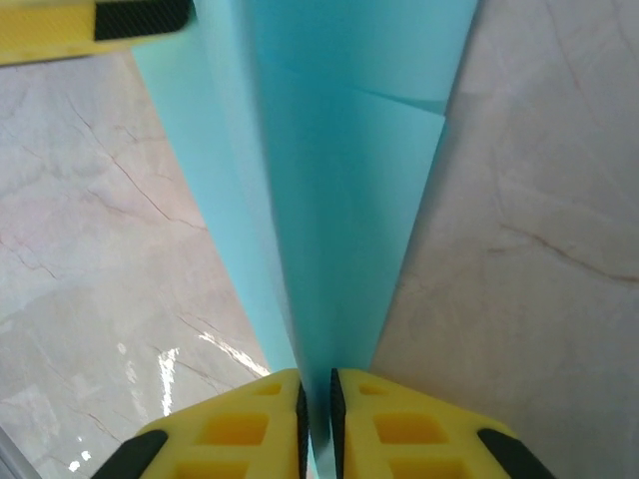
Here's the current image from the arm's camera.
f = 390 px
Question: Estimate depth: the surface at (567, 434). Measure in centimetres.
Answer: Close to 6.9 centimetres.

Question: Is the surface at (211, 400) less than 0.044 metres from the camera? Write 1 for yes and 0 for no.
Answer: 0

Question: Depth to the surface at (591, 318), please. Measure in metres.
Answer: It's roughly 0.063 metres from the lens.

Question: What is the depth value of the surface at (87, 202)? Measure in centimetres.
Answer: Approximately 13.9 centimetres.

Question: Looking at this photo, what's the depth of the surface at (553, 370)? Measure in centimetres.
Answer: It's roughly 6.8 centimetres from the lens.

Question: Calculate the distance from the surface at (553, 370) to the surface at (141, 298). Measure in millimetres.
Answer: I'd say 121 millimetres.

